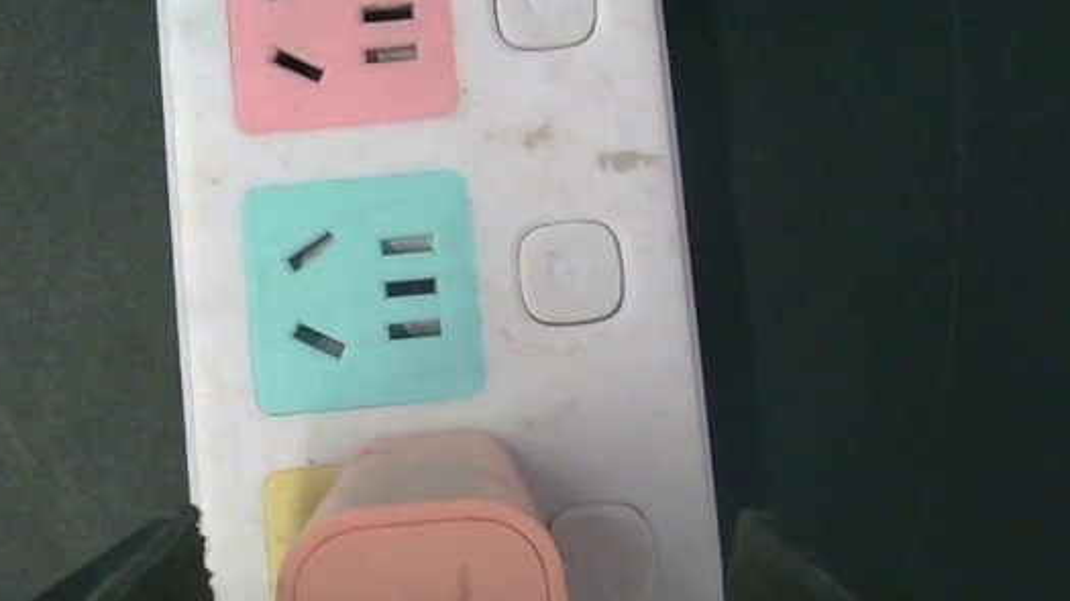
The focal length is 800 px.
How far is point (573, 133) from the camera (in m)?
0.119
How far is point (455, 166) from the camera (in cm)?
11.9
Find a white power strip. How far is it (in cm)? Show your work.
Position in the image: (453, 39)
Endpoints: (178, 293), (686, 255)
Size in pixels = sqrt((686 - 178)**2 + (293 - 255)**2) = 509 px
Real size ~ 7.6 cm
Depth = focal length * real size / size in pixels = 800 * 7.6 / 509 = 11.9 cm
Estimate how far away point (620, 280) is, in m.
0.118
